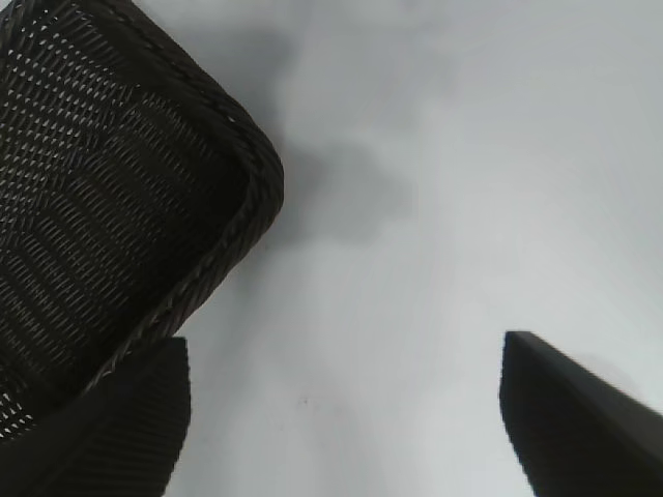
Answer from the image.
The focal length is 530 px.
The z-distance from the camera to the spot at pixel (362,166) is 33 centimetres.
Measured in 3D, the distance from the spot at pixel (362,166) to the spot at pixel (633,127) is 15 centimetres.
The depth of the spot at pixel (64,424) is 8 centimetres.
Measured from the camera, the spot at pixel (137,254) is 35 centimetres away.
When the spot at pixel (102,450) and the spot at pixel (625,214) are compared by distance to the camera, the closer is the spot at pixel (102,450).
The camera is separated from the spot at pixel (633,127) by 29 centimetres.
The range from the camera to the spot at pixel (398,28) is 33 centimetres.
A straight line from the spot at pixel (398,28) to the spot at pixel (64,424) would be 30 centimetres long.
